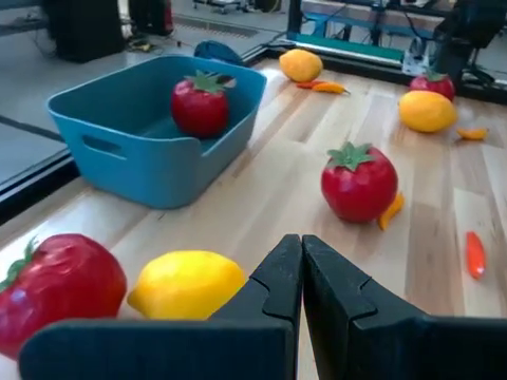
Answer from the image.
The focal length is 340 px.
Would pushing the lemon to the left, as seen from the camera, move it toward the red tomato at x=49, y=290?
A. yes
B. no
A.

If this photo were rotated 90 degrees clockwise, would the lemon be below or above the red tomato at x=49, y=290?
A. above
B. below
B.

